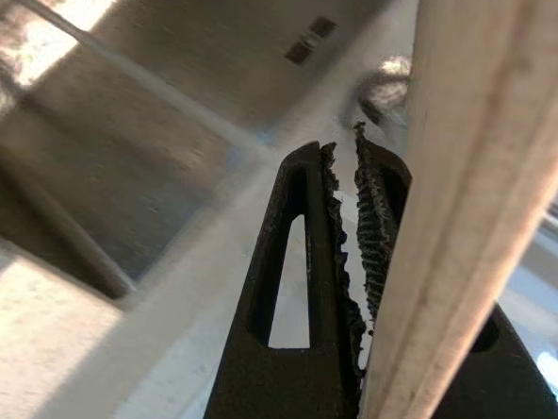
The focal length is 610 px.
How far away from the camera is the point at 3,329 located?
1.076 ft

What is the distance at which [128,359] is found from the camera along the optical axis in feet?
1.51

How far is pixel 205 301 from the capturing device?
0.50m

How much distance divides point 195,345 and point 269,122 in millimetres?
192

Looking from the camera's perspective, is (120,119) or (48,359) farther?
(120,119)

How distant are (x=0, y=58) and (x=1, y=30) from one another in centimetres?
2.2

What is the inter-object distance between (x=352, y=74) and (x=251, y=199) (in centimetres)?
13.0

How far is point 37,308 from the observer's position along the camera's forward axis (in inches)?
13.36

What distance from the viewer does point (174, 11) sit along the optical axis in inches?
20.42

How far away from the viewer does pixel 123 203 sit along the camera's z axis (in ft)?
1.54

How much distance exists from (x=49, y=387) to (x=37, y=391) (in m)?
0.01

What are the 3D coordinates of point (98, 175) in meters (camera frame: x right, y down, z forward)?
(-0.143, -0.027, 0.479)

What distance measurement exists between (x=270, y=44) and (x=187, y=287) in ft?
0.68

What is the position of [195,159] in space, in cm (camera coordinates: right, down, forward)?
(-6.6, -3.9, 47.3)

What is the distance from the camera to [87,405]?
17.88 inches

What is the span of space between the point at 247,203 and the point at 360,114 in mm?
120

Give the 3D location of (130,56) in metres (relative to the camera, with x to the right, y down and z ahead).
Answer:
(-0.126, -0.129, 0.510)

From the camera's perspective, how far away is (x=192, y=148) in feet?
1.56

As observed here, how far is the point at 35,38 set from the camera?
494 millimetres

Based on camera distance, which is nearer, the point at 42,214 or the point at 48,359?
the point at 48,359

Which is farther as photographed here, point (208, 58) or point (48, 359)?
point (208, 58)
